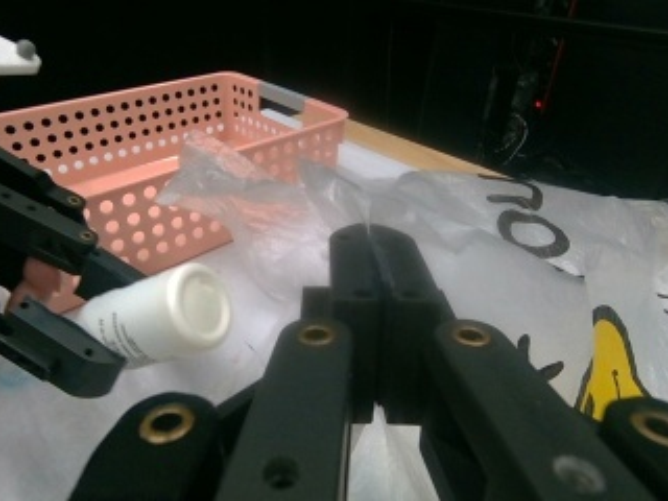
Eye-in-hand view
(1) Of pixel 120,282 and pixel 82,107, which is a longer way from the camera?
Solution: pixel 82,107
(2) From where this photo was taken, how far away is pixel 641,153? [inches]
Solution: 57.7
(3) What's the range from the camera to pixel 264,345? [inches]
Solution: 11.2
